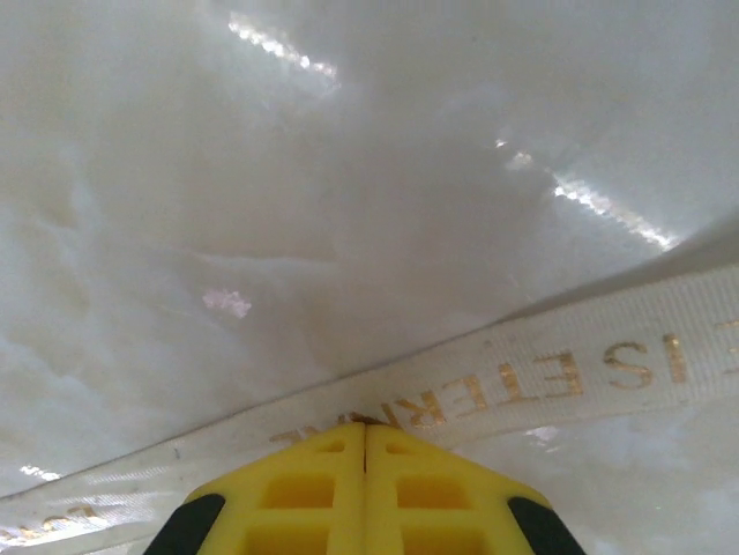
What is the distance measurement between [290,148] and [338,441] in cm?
5.2

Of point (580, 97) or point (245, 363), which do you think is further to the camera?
point (245, 363)

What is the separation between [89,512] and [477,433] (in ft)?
0.318

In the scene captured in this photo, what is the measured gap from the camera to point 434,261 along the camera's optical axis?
2.90 inches

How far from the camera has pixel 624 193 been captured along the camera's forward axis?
0.066m

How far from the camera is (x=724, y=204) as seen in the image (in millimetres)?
66

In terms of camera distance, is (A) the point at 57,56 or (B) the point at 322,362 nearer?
(A) the point at 57,56

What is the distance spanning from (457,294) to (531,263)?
1.3 cm

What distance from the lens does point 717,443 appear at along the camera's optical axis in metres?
0.087

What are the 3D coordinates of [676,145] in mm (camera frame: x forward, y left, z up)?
(63, -44, 19)

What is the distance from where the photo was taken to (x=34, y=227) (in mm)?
76

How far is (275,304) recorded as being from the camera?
80mm

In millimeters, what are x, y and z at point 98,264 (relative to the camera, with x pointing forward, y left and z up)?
(78, 46, 3)

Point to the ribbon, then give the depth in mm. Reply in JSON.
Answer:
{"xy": [554, 376], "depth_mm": 82}

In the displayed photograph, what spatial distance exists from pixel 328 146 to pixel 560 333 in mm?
50

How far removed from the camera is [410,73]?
2.40 inches

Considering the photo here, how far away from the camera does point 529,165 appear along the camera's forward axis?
6.6cm

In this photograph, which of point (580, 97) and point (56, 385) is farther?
point (56, 385)
